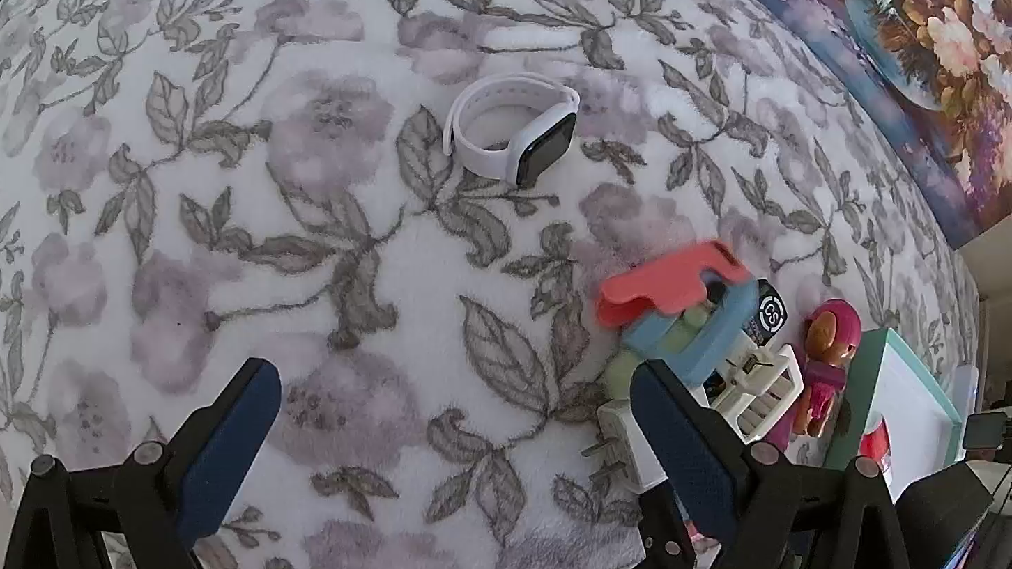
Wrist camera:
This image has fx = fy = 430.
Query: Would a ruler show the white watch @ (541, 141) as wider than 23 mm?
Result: Yes.
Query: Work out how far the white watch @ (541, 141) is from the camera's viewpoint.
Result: About 17.3 cm.
